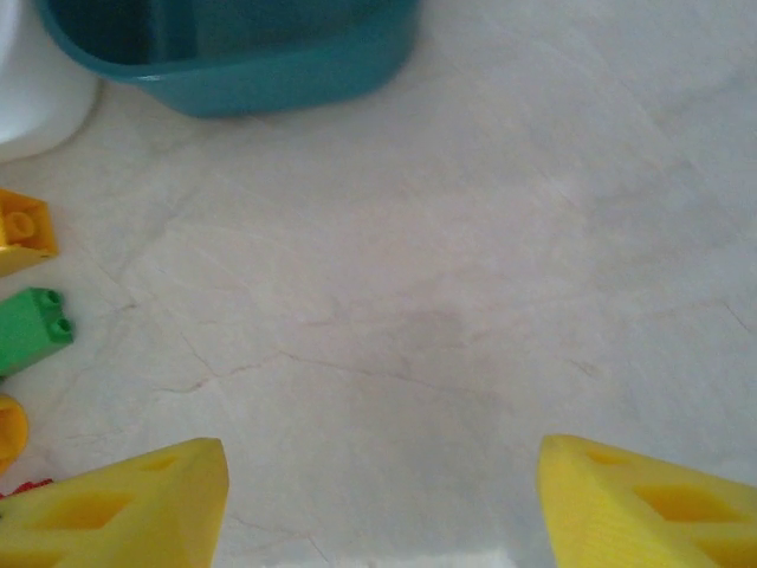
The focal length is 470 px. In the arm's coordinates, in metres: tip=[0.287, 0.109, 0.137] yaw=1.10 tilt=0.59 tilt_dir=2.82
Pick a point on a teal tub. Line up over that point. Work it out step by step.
Teal tub: at (335, 58)
Where the gripper would land: (406, 395)
Error right in the image ≈ -0.022 m
Error up in the image ≈ 0.134 m
Image right, in the arm's axes = (cos(yaw), sin(yaw)) = (cos(1.10), sin(1.10)) = (0.454, 0.891)
Image up, in the arm's axes = (-sin(yaw), cos(yaw)) = (-0.891, 0.454)
Move = error right × image right + error up × image up = -0.022 × (0.454, 0.891) + 0.134 × (-0.891, 0.454) = (-0.129, 0.041) m
Target = tip + move = (0.287, 0.109) + (-0.129, 0.041) = (0.158, 0.150) m
Length of the move = √((-0.129)² + 0.041²) = 0.135 m
Lined up to begin with (within 0.02 m)? 0.135 ≥ 0.02, so no
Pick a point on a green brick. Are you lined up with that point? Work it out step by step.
Green brick: at (36, 328)
Where the gripper would land: (406, 395)
Error right in the image ≈ -0.180 m
Error up in the image ≈ 0.033 m
Image right, in the arm's axes = (cos(yaw), sin(yaw)) = (cos(1.10), sin(1.10)) = (0.454, 0.891)
Image up, in the arm's axes = (-sin(yaw), cos(yaw)) = (-0.891, 0.454)
Move = error right × image right + error up × image up = -0.180 × (0.454, 0.891) + 0.033 × (-0.891, 0.454) = (-0.111, -0.145) m
Target = tip + move = (0.287, 0.109) + (-0.111, -0.145) = (0.176, -0.036) m
Length of the move = √((-0.111)² + (-0.145)²) = 0.183 m
Lined up (within 0.02 m)? 0.183 ≥ 0.02, so no
